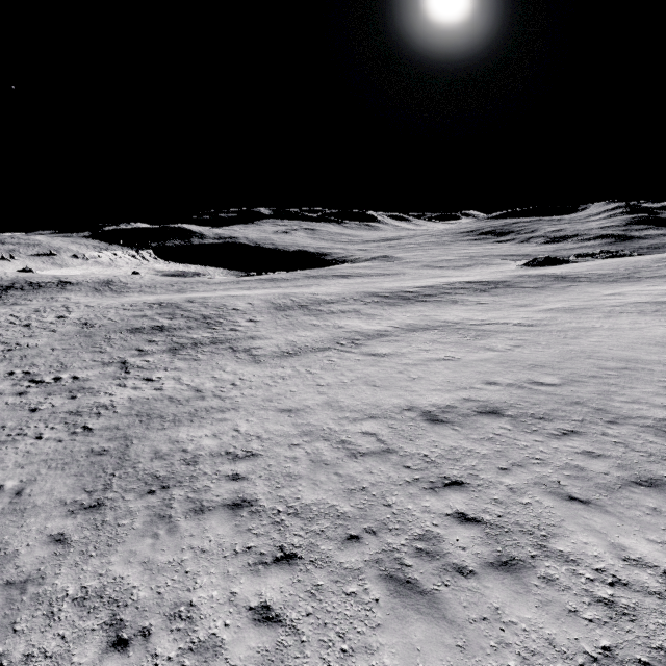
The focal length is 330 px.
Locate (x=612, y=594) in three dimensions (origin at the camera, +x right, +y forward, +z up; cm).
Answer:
(426, 508, -399)

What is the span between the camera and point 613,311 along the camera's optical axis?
23.6 metres

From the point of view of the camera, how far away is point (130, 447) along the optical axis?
38.3 feet

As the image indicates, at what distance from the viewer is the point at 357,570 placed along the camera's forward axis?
600 centimetres

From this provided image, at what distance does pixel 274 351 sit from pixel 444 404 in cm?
1289

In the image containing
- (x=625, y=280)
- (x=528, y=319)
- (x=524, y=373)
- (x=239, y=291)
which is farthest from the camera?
(x=239, y=291)

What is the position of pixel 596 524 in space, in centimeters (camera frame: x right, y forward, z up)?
(499, 630, -364)

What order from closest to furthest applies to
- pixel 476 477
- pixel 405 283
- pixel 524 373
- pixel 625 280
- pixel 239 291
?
1. pixel 476 477
2. pixel 524 373
3. pixel 625 280
4. pixel 405 283
5. pixel 239 291

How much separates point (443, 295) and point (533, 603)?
3533 cm

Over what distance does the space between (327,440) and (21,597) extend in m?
7.31

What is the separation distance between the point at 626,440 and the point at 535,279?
39.7 metres

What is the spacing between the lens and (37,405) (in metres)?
16.3

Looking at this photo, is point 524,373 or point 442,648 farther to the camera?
point 524,373

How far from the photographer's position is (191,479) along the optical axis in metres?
9.42

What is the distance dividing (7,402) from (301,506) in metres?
18.2

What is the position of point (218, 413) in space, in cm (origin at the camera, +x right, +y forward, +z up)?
(-471, 1365, -331)

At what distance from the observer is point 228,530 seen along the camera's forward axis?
7.35 metres

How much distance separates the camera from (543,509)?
6816 mm

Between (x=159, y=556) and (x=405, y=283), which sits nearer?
(x=159, y=556)

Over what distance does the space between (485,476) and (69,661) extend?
8.41 metres

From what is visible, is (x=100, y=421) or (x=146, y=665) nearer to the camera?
(x=146, y=665)

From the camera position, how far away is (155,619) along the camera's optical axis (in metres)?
5.60

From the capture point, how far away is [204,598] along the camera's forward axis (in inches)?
230
